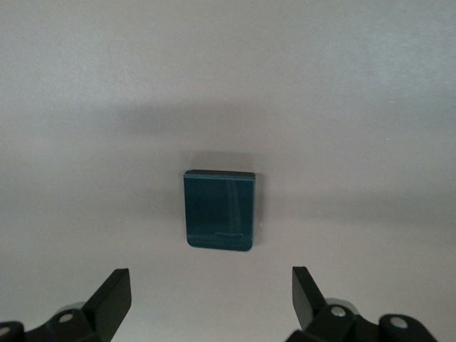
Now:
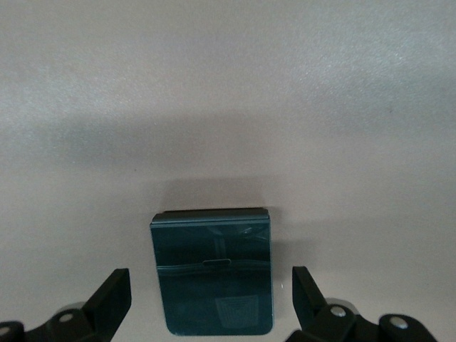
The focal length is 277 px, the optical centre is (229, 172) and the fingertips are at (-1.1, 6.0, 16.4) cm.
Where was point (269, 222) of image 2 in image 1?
[254, 181]
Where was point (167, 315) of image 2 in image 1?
[188, 234]
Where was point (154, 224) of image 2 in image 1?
[186, 176]
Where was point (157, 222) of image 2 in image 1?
[188, 175]
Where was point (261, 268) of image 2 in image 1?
[247, 208]
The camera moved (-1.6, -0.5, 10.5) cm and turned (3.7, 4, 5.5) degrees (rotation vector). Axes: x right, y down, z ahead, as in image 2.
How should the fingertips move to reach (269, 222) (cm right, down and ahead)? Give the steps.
Match in image 1: (254, 181)
Lens distortion: small
With the camera's turn undone = (254, 181) rotated by (-3.7, -4, -5.5) degrees = (236, 197)
Shift in x = 236 - 269 = -33 px
Pixels from centre = 236 - 229 = 7 px
Depth = (focal length * move right - pixels from centre * move ahead) / shift = (277 * (-1.6) - 7 * 10.5) / (-33) = (-443.2 - 73.5) / (-33) = -516.7 / (-33) = 15.7 cm
Right of the camera = (x - centre x) * depth / focal length = (269 - 229) * 15.7 / 277 = 2.3 cm
Down from the camera = (y - centre y) * depth / focal length = (222 - 172) * 15.7 / 277 = 2.8 cm
From the fingertips = (right, down, depth) - fingertips = (2.3, 2.8, 15.7) - (-1.1, 6.0, 16.4) = (3.4, -3.2, -0.7) cm
Would the fingertips close on that exact spot? no
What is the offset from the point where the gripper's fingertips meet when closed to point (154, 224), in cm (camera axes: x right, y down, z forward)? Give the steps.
Match in image 1: (186, 176)
Lens distortion: small
With the camera's turn undone = (186, 176) rotated by (-3.7, -4, -5.5) degrees = (167, 199)
Shift in y = 199 - 224 = -25 px
Pixels from centre = 199 - 172 = 27 px
Depth = (focal length * move down - pixels from centre * move ahead) / shift = (277 * (-0.5) - 27 * 10.5) / (-25) = (-138.5 - 283.5) / (-25) = -422 / (-25) = 16.9 cm
Right of the camera = (x - centre x) * depth / focal length = (154 - 229) * 16.9 / 277 = -4.6 cm
Down from the camera = (y - centre y) * depth / focal length = (224 - 172) * 16.9 / 277 = 3.2 cm
From the fingertips = (right, down, depth) - fingertips = (-4.6, 3.2, 16.9) - (-1.1, 6.0, 16.4) = (-3.5, -2.8, 0.5) cm
Would the fingertips close on that exact spot? no
